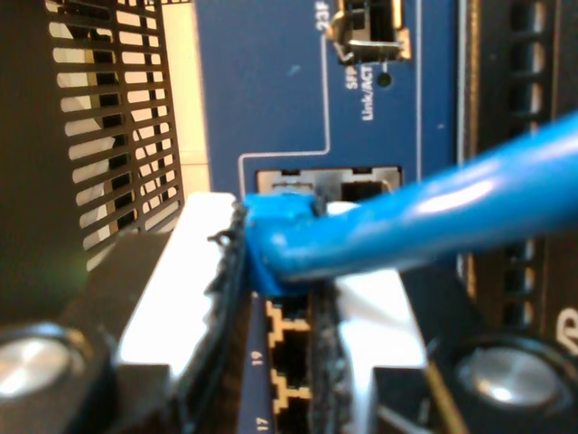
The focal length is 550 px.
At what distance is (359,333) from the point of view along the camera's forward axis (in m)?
0.067

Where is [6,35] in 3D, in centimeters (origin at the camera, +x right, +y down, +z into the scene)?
(-14.0, -8.7, 26.9)

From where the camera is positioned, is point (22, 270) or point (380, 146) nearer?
point (380, 146)

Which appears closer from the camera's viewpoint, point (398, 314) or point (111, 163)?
point (398, 314)

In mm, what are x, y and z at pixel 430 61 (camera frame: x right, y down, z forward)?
(22, -25, 89)

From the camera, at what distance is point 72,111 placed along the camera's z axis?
0.323 metres

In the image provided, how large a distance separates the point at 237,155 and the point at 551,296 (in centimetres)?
5.6

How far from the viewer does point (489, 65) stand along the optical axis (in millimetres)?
78

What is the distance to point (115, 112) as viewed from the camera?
371 mm

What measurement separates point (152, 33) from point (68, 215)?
201 millimetres

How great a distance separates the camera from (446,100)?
90 millimetres

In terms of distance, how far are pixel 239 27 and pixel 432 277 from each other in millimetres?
51

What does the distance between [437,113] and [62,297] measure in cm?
27.9

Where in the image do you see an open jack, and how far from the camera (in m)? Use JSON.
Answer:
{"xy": [357, 183], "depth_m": 0.095}

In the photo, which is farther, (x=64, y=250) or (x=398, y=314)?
(x=64, y=250)

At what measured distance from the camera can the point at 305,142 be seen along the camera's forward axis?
9.5cm

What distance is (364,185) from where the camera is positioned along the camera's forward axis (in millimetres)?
95

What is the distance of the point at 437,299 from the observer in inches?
2.91

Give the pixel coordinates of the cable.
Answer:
[434,217]
